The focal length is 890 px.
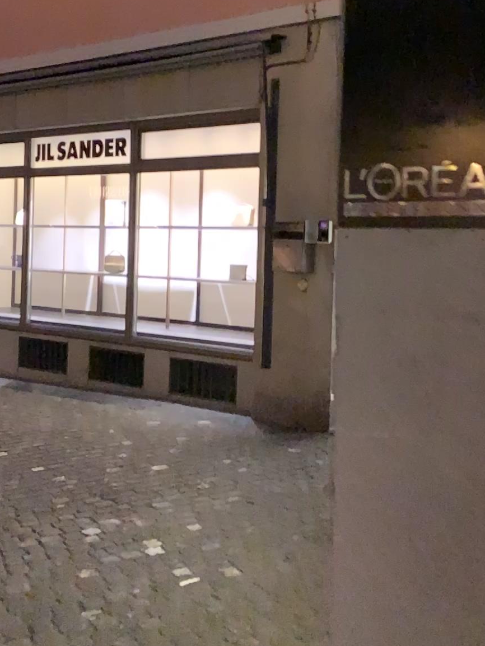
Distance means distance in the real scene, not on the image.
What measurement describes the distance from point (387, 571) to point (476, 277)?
1.67 feet

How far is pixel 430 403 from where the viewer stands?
1.44 meters

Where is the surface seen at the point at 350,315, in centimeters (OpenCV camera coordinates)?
(18, -1, 151)

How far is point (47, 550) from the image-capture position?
407 cm

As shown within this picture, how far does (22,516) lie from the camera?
4558 mm

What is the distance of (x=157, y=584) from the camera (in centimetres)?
367

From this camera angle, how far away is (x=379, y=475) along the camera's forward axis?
1498 mm

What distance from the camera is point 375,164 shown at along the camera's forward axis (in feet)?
4.79

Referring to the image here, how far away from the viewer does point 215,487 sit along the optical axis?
5.08m

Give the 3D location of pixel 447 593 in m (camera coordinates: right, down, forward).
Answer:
(0.32, 0.43, 1.43)

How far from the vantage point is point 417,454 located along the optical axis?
1455 millimetres

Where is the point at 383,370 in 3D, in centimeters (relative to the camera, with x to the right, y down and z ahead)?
(24, 8, 148)

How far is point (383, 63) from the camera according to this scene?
4.74ft
